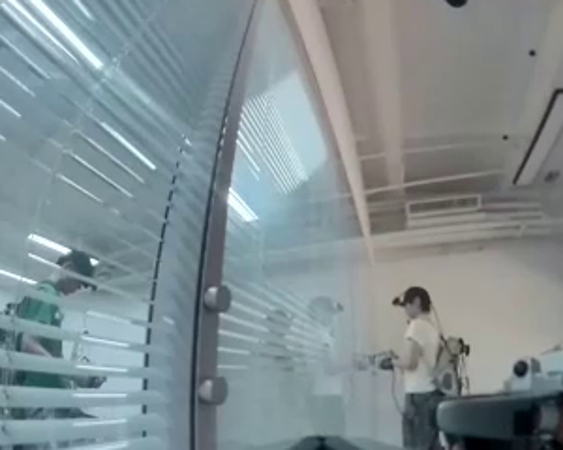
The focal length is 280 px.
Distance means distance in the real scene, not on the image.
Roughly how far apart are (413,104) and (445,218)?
50.18 inches

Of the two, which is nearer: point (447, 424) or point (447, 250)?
point (447, 424)

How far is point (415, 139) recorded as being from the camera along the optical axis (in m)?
2.72

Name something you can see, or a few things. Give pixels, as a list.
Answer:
- glass (327,246)

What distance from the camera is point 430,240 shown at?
9.519 ft

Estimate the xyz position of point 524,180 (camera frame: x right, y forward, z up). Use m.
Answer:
(2.170, 2.124, 0.528)

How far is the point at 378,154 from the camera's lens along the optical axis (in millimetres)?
2941

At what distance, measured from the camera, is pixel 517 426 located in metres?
0.12

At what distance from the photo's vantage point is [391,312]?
286.4 cm

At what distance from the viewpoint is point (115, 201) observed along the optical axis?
24.6cm

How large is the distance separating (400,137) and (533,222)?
179.6 centimetres

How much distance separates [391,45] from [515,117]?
1.40 m

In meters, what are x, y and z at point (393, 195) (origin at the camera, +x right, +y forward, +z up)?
(1.345, 3.363, 0.392)

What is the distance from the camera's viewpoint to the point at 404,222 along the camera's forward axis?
322.8 cm

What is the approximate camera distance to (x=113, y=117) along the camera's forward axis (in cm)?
25.8

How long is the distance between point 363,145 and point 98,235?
9.667ft
